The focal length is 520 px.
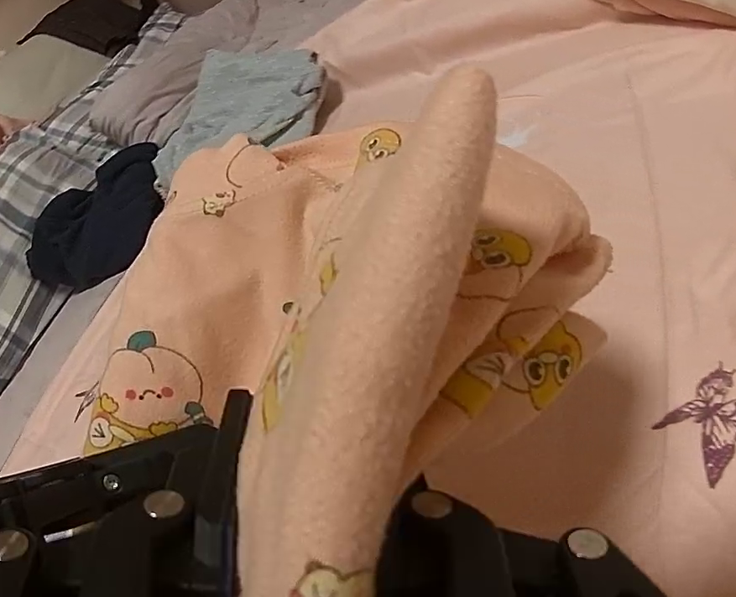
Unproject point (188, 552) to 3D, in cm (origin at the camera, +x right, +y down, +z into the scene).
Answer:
(-2.8, 4.1, 7.2)

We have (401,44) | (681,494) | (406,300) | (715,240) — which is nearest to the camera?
(406,300)

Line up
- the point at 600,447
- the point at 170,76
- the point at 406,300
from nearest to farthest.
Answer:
the point at 406,300, the point at 600,447, the point at 170,76

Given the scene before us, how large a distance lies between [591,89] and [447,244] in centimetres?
41.7

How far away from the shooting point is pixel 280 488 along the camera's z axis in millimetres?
68

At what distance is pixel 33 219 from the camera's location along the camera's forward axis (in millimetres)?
783

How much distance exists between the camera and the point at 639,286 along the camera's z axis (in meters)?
0.265

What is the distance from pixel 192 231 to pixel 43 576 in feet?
0.415

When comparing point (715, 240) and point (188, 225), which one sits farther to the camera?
point (715, 240)

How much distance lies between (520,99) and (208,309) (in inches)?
15.66

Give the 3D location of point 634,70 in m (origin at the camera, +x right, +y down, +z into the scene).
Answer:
(0.241, -0.194, 0.378)

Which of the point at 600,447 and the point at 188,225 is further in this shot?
the point at 600,447

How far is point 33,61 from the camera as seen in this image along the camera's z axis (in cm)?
107.3

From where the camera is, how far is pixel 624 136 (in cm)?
34.2

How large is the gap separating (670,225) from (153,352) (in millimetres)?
289

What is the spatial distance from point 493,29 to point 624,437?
1.550 ft

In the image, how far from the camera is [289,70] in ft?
2.156

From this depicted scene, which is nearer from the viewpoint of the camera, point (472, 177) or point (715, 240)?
point (472, 177)

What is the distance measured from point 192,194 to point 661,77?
38.9 cm

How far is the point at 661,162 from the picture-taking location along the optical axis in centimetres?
30.6

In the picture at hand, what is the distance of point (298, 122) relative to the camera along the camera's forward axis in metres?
0.641

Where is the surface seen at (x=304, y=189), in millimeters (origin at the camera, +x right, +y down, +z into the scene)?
(-22, -38, 176)

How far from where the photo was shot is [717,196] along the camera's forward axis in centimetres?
26.3
